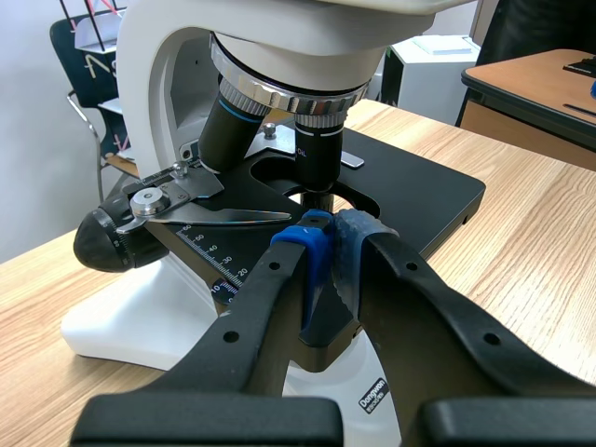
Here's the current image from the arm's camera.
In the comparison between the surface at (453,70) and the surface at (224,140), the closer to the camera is the surface at (224,140).
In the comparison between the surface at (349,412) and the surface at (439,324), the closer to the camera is the surface at (439,324).
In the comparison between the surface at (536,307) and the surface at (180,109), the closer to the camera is the surface at (180,109).
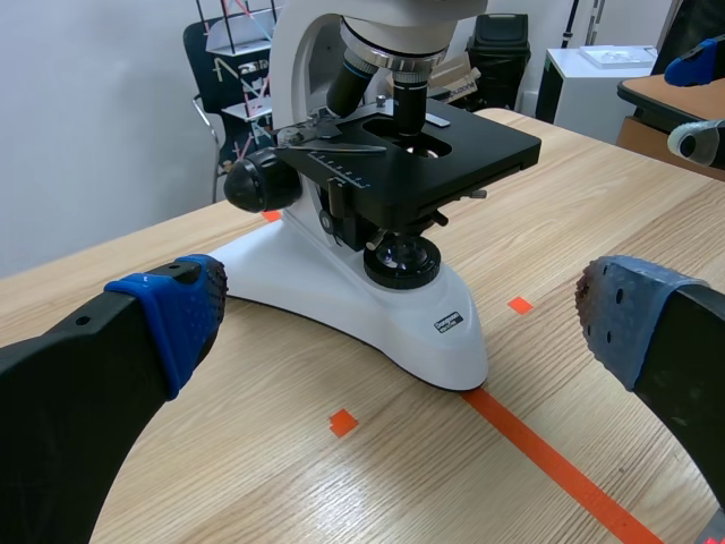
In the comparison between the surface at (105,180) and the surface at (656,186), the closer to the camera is the surface at (656,186).
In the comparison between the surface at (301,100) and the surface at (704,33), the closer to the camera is the surface at (301,100).
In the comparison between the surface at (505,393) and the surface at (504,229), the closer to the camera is the surface at (505,393).
